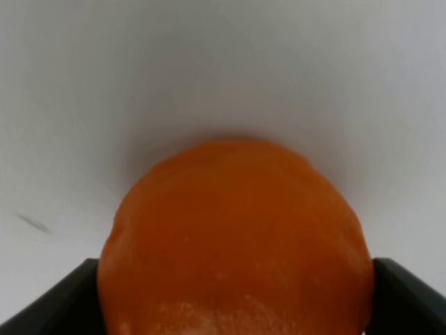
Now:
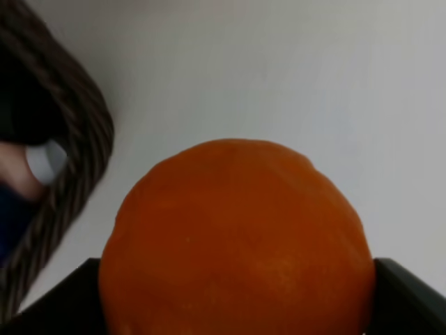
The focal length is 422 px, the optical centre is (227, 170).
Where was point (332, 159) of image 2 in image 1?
out of view
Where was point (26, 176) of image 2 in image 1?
out of view
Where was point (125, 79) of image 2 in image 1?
out of view
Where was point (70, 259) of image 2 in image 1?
out of view
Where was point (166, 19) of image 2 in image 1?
out of view
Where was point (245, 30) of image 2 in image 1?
out of view
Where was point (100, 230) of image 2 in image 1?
out of view
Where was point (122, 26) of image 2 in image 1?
out of view
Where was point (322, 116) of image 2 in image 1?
out of view
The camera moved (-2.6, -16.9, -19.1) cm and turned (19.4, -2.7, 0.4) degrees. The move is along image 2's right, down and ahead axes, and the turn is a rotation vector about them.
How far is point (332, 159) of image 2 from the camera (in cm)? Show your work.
In image 1: out of view, so can't triangulate
Estimated depth: about 26.2 cm
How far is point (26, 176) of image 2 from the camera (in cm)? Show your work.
In image 1: out of view, so can't triangulate
Estimated depth: about 22.6 cm
